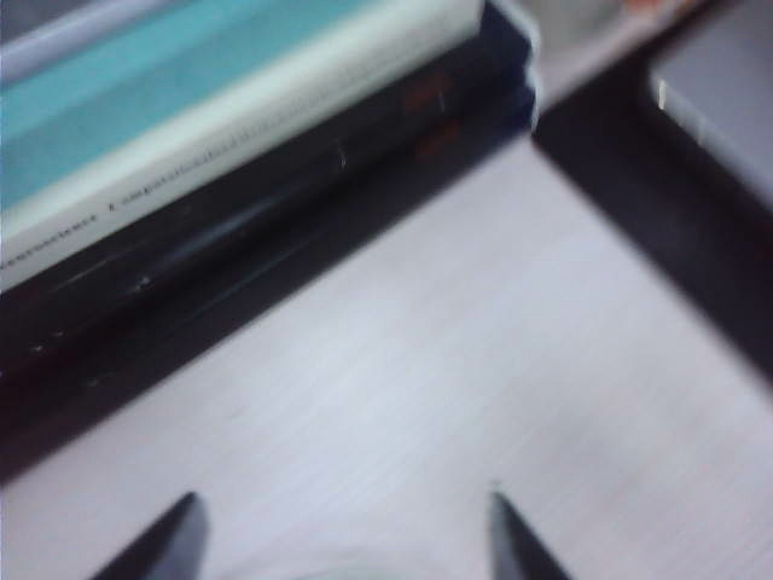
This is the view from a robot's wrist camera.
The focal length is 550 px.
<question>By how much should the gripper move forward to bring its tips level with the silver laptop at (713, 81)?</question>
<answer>roughly 22.1 centimetres</answer>
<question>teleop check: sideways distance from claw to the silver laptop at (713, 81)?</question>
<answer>16.1 centimetres to the right</answer>
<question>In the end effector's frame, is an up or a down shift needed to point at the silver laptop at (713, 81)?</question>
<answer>up</answer>
